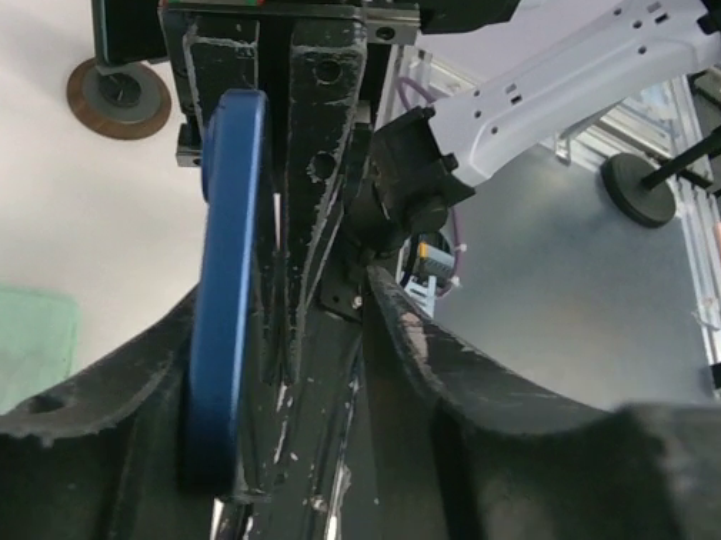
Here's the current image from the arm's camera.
### Which way does the brown disc travel if it's shoved outward, away from the photo's middle, left or right?
A. left B. right
A. left

### If a marble started at the brown disc and rolled straight toward the right edge of the photo, would it cross the photo's centre line?
A. no B. yes
B. yes

